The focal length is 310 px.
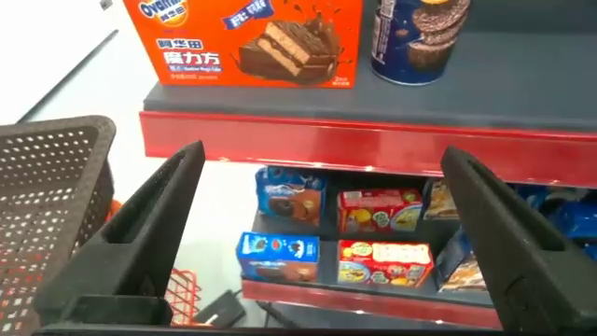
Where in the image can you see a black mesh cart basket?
(47, 187)

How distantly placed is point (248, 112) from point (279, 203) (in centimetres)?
37.2

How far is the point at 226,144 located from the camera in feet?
0.837

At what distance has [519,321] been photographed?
0.081m

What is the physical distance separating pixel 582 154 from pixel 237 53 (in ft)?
0.872

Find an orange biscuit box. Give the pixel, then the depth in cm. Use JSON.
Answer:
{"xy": [248, 42], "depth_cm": 23.3}

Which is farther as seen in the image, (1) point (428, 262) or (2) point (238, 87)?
(1) point (428, 262)

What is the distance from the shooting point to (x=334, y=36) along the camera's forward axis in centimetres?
22.2

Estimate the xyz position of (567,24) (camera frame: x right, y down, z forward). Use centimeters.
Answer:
(27.2, -14.8, 30.7)

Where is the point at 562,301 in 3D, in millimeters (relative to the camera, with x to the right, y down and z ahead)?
(58, 29, 67)

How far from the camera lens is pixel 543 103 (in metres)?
0.234

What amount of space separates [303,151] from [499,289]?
0.174 metres

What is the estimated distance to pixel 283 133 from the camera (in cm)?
24.3

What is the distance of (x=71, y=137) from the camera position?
343mm

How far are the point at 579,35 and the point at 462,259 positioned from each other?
0.300 m

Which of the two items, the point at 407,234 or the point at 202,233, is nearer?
the point at 407,234

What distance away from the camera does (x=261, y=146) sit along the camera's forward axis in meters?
0.251

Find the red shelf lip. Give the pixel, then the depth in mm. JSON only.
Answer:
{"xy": [374, 145], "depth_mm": 236}

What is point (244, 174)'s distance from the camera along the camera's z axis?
1387 mm
